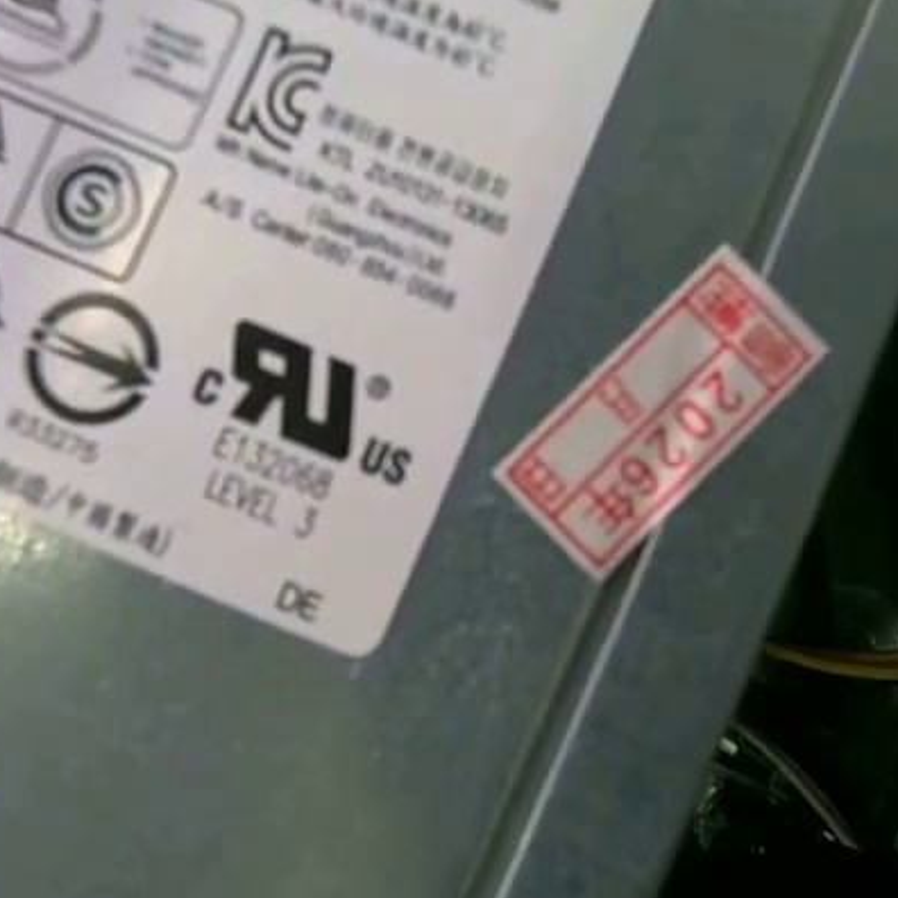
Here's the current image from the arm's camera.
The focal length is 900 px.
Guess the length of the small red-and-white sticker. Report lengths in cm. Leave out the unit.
1.5
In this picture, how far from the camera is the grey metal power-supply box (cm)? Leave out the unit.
3.9
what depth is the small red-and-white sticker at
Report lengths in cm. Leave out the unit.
4.1
